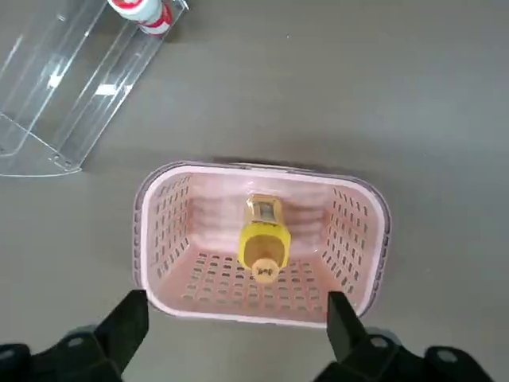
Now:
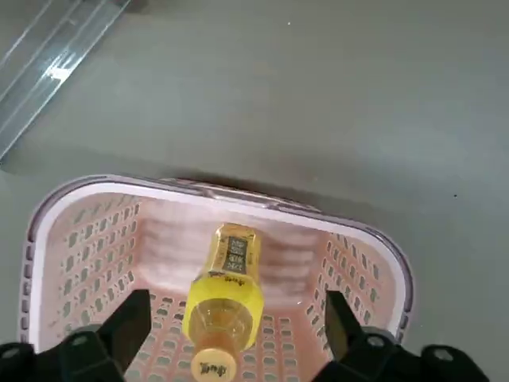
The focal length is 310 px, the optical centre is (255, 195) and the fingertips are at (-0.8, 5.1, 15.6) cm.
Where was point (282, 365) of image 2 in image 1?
[307, 290]
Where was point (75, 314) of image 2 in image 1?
[161, 262]
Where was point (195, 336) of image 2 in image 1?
[249, 257]
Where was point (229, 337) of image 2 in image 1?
[272, 254]
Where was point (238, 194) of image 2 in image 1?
[265, 167]
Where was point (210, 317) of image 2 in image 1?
[258, 244]
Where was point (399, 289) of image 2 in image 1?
[380, 219]
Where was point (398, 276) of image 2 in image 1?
[378, 210]
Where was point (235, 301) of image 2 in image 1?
[272, 235]
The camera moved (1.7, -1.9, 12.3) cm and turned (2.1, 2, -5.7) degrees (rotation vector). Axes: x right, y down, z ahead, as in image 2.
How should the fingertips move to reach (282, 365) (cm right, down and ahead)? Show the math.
Same point in image 1: (307, 290)
Lens distortion: small
Corrected for the turn = (307, 290) rotated by (-2.1, -2, 5.7) degrees = (286, 306)
Shift in y = 306 - 365 = -59 px
Pixels from centre = 306 - 195 = 111 px
Depth = (focal length * move down - pixels from centre * move ahead) / shift = (310 * (-1.9) - 111 * 12.3) / (-59) = (-589 - 1365.3) / (-59) = -1954.3 / (-59) = 33.1 cm
Right of the camera ≈ 2.9 cm
Down from the camera ≈ 18.3 cm
Offset = (right, down, depth) - fingertips = (2.9, 18.3, 33.1) - (-0.8, 5.1, 15.6) = (3.7, 13.2, 17.5) cm
Is that point where the fingertips would close? no
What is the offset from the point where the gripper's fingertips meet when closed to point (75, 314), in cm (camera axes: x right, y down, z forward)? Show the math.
Same point in image 1: (161, 262)
Lens distortion: small
Corrected for the turn = (161, 262) rotated by (-2.1, -2, 5.7) degrees = (141, 264)
Shift in x = 141 - 75 = 66 px
Pixels from centre = 141 - 255 = -114 px
Depth = (focal length * move right - pixels from centre * move ahead) / shift = (310 * 1.7 - (-114) * 12.3) / 66 = (527 - (-1402.2)) / 66 = 1929.2 / 66 = 29.2 cm
Right of the camera ≈ -17.2 cm
Down from the camera ≈ 11.4 cm
Offset = (right, down, depth) - fingertips = (-17.2, 11.4, 29.2) - (-0.8, 5.1, 15.6) = (-16.4, 6.3, 13.6) cm
Is that point where the fingertips would close? no
